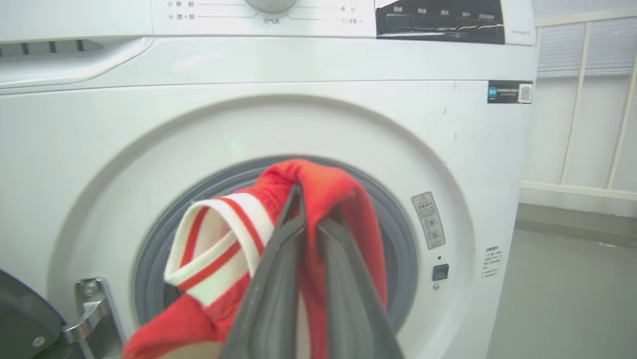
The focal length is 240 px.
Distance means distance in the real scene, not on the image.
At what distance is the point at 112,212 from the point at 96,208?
0.013m

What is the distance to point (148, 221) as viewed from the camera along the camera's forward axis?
244mm

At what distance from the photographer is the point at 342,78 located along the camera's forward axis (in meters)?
0.231

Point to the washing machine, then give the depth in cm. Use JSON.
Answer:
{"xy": [348, 114], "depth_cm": 24.9}

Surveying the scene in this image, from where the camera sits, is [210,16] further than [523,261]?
No

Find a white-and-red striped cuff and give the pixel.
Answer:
(219,244)

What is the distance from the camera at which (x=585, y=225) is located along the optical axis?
126.3 cm

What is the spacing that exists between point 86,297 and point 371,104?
13.94 inches

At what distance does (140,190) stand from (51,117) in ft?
0.296

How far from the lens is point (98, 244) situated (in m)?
0.239

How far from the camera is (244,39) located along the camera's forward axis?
21.0 centimetres

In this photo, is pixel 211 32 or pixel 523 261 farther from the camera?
pixel 523 261

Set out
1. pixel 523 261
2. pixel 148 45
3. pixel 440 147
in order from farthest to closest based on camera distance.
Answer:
pixel 523 261
pixel 440 147
pixel 148 45

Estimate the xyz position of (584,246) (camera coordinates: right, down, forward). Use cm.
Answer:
(133.5, 37.6, 114.4)

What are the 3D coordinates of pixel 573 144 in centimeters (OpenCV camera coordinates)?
(149.2, -15.1, 135.5)

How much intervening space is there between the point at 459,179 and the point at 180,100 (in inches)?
11.76

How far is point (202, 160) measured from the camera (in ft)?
0.784

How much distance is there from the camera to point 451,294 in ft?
1.122

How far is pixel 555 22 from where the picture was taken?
4.150ft
